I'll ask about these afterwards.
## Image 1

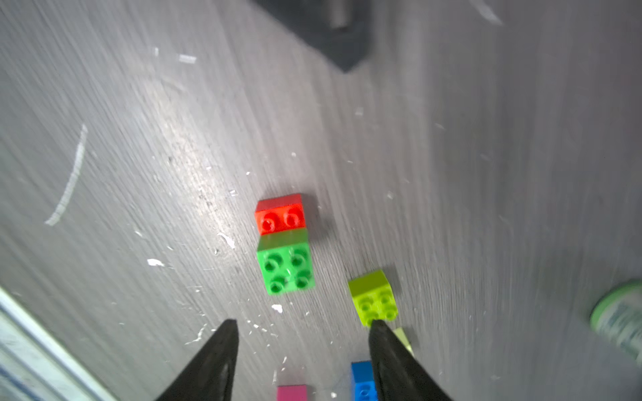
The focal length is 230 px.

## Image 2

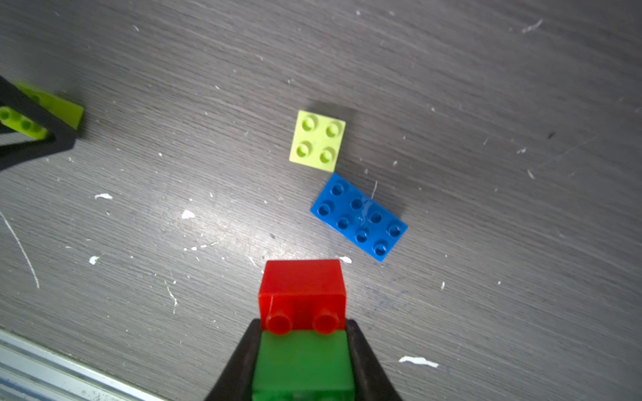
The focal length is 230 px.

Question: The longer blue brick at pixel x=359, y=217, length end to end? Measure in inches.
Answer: 2.5

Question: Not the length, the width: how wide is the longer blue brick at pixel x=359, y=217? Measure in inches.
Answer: 1.2

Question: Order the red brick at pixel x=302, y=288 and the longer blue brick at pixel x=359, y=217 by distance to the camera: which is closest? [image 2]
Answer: red brick

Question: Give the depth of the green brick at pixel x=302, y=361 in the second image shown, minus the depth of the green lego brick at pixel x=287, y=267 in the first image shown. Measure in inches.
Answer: -2.7

